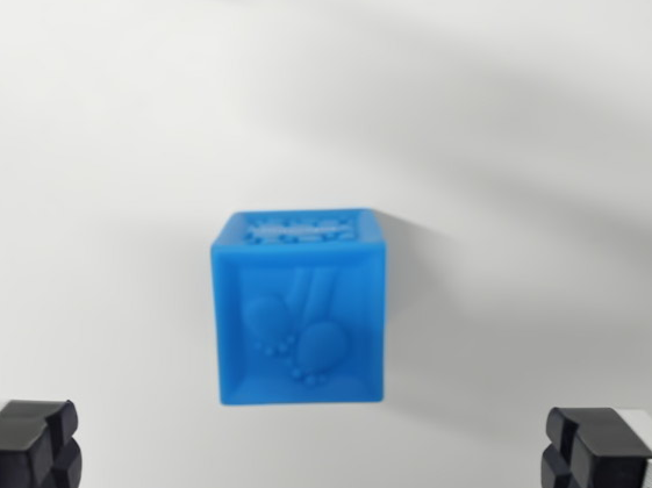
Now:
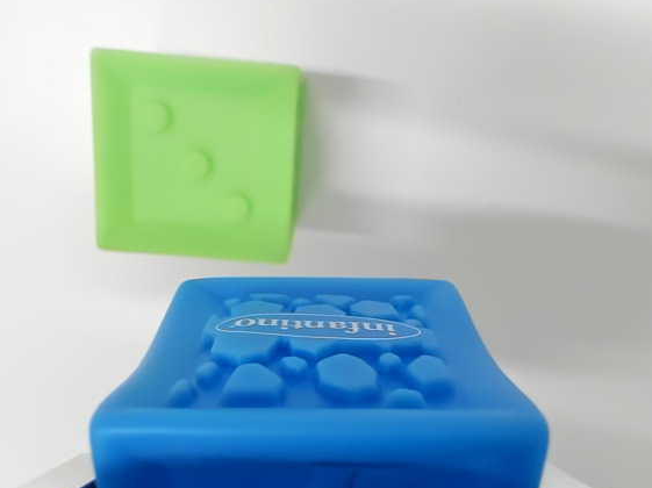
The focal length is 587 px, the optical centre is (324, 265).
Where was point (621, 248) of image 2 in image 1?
[488, 59]
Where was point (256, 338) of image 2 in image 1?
moved
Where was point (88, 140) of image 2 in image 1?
out of view
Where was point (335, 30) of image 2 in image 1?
out of view
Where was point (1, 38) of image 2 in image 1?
out of view
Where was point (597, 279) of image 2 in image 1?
[461, 92]
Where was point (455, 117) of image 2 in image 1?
out of view
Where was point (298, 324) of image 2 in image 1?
moved
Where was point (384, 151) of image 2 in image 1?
out of view
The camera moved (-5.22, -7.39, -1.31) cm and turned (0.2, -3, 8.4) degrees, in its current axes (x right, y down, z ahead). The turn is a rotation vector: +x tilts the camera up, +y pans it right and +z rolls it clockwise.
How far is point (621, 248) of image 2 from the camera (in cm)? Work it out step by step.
Same point in image 1: (488, 59)
Lens distortion: small
Corrected for the turn = (488, 59) rotated by (-0.2, 3, -8.4) degrees = (489, 34)
Disparity in y = 34 - 248 = -214 px
Pixels from centre = 34 - 265 = -231 px
Depth = (focal length · move down - pixels from centre · move ahead) / disparity = (587 · (-7.39) - (-231) · (-1.31)) / (-214) = (-4337.93 - 302.61) / (-214) = -4640.54 / (-214) = 21.7 cm
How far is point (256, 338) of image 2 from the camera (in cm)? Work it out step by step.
Same point in image 1: it moved, so can't triangulate
Depth ≈ 8.9 cm
